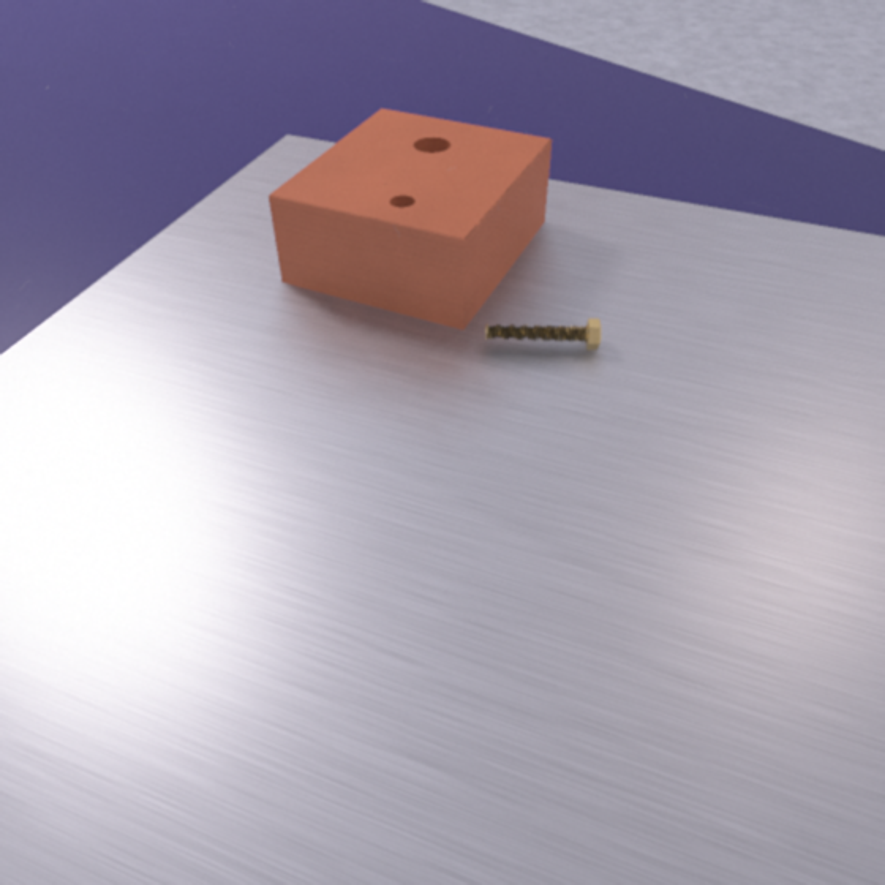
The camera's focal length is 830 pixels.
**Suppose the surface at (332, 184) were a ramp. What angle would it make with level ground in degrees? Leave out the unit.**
0

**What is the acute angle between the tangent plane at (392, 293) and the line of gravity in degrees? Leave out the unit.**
0

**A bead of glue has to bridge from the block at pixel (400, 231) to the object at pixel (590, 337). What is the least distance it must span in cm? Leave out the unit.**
1

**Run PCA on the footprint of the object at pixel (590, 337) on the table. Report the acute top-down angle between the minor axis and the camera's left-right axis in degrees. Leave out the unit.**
87

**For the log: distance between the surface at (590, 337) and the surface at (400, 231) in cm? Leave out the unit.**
7

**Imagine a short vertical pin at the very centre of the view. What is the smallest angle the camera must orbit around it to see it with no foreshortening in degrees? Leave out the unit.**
43

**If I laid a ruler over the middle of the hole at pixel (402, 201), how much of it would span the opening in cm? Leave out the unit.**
1

